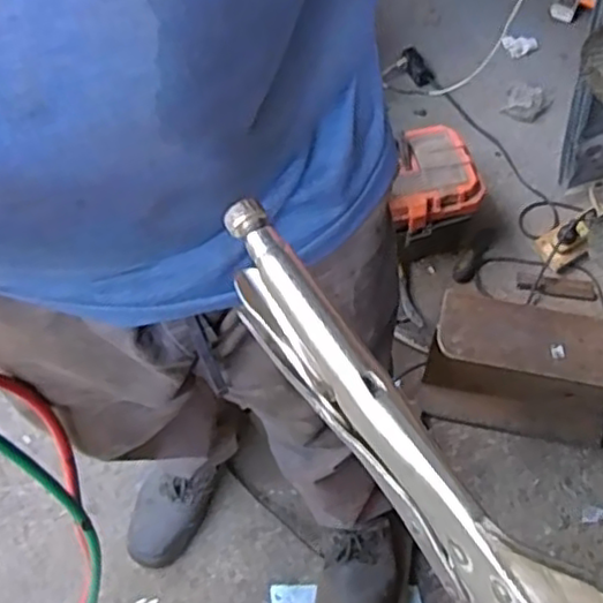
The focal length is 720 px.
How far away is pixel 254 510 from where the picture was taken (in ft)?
4.120

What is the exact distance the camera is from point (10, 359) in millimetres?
642

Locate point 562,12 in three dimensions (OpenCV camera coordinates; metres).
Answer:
(0.690, -0.758, 1.898)

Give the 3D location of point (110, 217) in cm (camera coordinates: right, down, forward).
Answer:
(-8.7, -3.8, 34.7)

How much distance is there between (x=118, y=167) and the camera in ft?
1.039

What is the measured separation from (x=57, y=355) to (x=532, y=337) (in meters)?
0.761

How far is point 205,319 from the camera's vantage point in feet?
1.820

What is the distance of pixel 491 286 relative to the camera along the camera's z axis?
1486mm

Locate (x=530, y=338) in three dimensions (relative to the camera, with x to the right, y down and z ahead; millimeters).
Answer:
(370, 60, 1128)

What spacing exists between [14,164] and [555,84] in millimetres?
1671

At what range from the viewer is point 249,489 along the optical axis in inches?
50.27

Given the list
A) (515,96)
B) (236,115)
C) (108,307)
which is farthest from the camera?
(515,96)

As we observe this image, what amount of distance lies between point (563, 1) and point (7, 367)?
1.774 m

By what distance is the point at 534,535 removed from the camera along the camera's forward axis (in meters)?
1.211

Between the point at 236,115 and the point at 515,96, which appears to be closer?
the point at 236,115

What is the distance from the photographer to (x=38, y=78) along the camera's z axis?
264mm

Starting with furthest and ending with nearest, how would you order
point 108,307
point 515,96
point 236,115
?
1. point 515,96
2. point 108,307
3. point 236,115

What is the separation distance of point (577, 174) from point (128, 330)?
128.3 cm

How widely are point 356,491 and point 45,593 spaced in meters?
0.621

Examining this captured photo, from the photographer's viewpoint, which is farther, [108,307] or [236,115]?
[108,307]

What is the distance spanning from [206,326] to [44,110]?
295 mm

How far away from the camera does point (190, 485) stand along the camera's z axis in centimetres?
119.4
